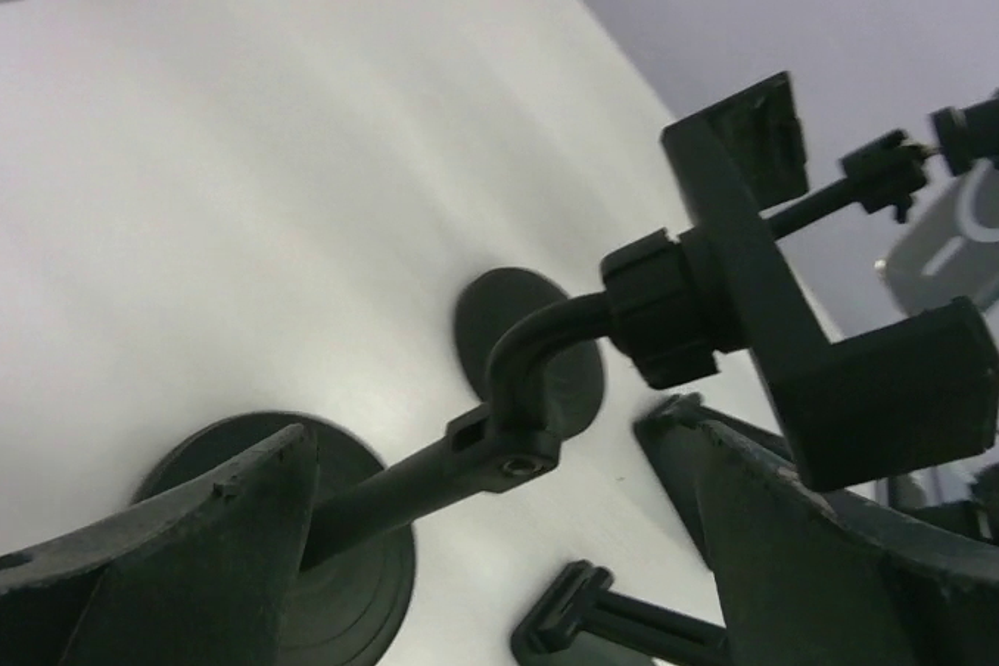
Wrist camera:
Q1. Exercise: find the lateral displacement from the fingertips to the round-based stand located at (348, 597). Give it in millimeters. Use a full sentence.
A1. The lateral shift required before the jaws line up with the round-based stand located at (348, 597) is 60 millimeters to the left.

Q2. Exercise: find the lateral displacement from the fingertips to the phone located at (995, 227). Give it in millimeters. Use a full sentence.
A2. The lateral shift required before the jaws line up with the phone located at (995, 227) is 216 millimeters to the right.

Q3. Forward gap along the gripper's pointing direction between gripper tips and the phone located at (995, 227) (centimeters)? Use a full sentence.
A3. The axial distance from the jaws to the phone located at (995, 227) is 13.8 centimeters.

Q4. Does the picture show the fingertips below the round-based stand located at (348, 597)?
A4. No.

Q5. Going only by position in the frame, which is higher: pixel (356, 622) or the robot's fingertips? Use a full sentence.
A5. The robot's fingertips are higher in the frame.

